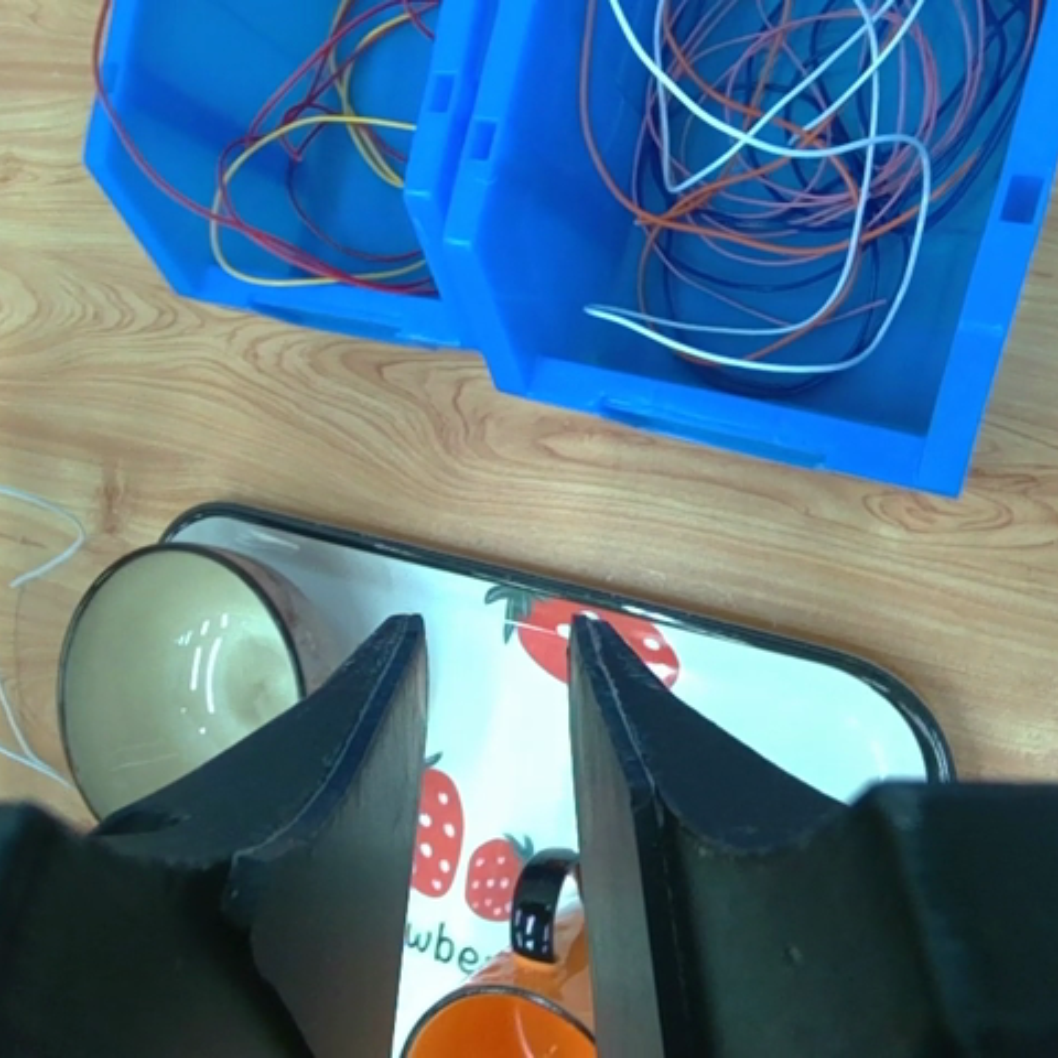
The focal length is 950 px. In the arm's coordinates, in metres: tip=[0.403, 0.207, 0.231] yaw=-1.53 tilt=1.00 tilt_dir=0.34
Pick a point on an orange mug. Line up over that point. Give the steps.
Orange mug: pixel (519, 1012)
Spot straight below the gripper: (755, 600)
Gap right in the image ≈ -0.060 m
Gap up in the image ≈ -0.127 m
Image right, in the arm's axes = (cos(yaw), sin(yaw)) = (cos(-1.53), sin(-1.53)) = (0.041, -0.999)
Image up, in the arm's axes = (-sin(yaw), cos(yaw)) = (0.999, 0.041)
Move = gap right × image right + gap up × image up = -0.060 × (0.041, -0.999) + (-0.127) × (0.999, 0.041) = (-0.129, 0.055) m
Goal = tip + move = (0.403, 0.207) + (-0.129, 0.055) = (0.274, 0.262) m
Length of the move = √((-0.129)² + 0.055²) = 0.140 m
Lined up to begin with (within 0.02 m)? 0.140 ≥ 0.02, so no
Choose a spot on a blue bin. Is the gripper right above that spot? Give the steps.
Blue bin: pixel (538, 247)
Spot straight below the gripper: (755, 600)
Gap right in the image ≈ -0.051 m
Gap up in the image ≈ 0.114 m
Image right, in the arm's axes = (cos(yaw), sin(yaw)) = (cos(-1.53), sin(-1.53)) = (0.041, -0.999)
Image up, in the arm's axes = (-sin(yaw), cos(yaw)) = (0.999, 0.041)
Move = gap right × image right + gap up × image up = -0.051 × (0.041, -0.999) + 0.114 × (0.999, 0.041) = (0.112, 0.056) m
Goal = tip + move = (0.403, 0.207) + (0.112, 0.056) = (0.515, 0.263) m
Length of the move = √(0.112² + 0.056²) = 0.125 m
Lined up (within 0.02 m)? 0.125 ≥ 0.02, so no
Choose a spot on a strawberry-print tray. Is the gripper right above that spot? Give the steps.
Strawberry-print tray: pixel (825, 715)
Spot straight below the gripper: (755, 600)
Gap right in the image ≈ 0.024 m
Gap up in the image ≈ -0.039 m
Image right, in the arm's axes = (cos(yaw), sin(yaw)) = (cos(-1.53), sin(-1.53)) = (0.041, -0.999)
Image up, in the arm's axes = (-sin(yaw), cos(yaw)) = (0.999, 0.041)
Move = gap right × image right + gap up × image up = 0.024 × (0.041, -0.999) + (-0.039) × (0.999, 0.041) = (-0.038, -0.026) m
Goal = tip + move = (0.403, 0.207) + (-0.038, -0.026) = (0.365, 0.181) m
Length of the move = √((-0.038)² + (-0.026)²) = 0.046 m
Lined up (within 0.02 m)? 0.046 ≥ 0.02, so no
